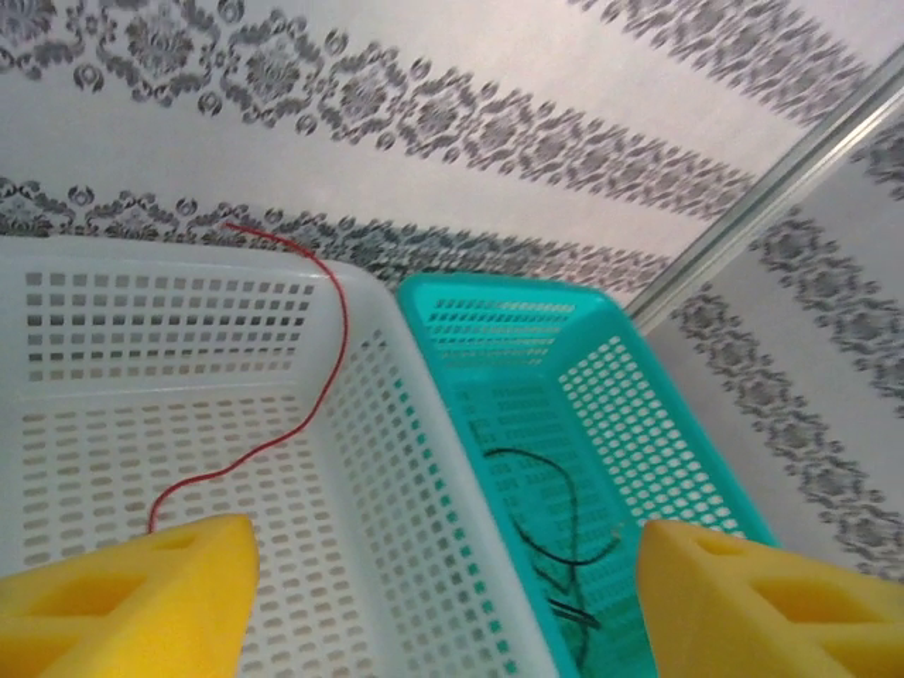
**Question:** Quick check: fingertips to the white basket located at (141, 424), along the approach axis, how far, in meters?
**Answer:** 0.226 meters or so.

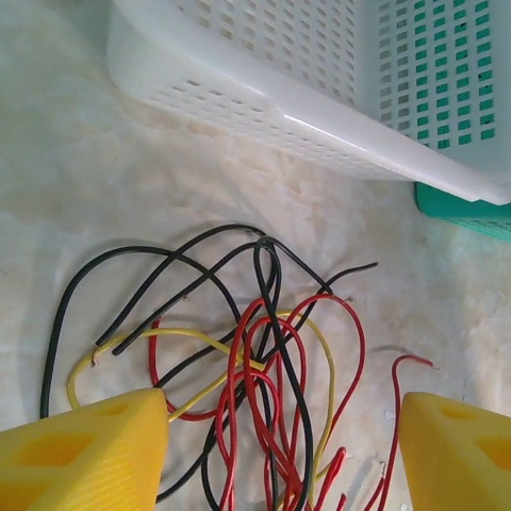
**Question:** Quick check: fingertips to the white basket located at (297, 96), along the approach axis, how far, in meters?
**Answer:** 0.080 meters or so.

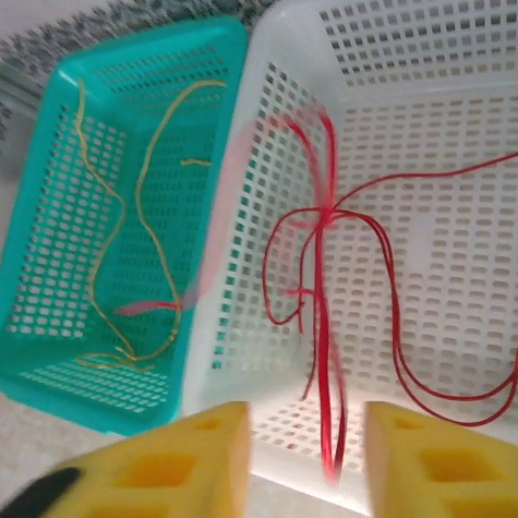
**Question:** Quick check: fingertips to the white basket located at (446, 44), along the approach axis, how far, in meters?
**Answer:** 0.304 meters or so.

